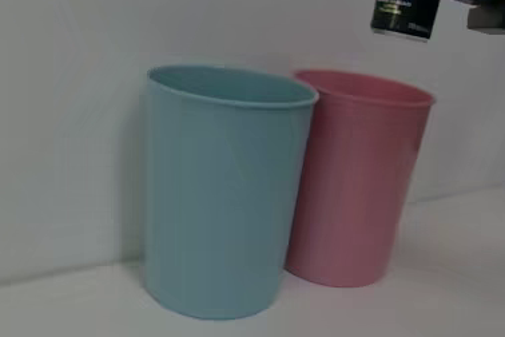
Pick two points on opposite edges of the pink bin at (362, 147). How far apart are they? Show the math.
Actual span ~ 25.5 cm
Edges: (354, 285), (366, 75)
Apparent span = sqrt((366 - 354)**2 + (285 - 75)**2) = 210 px
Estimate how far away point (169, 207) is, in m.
0.46
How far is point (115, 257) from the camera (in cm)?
57.4
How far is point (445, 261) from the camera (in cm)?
68.3
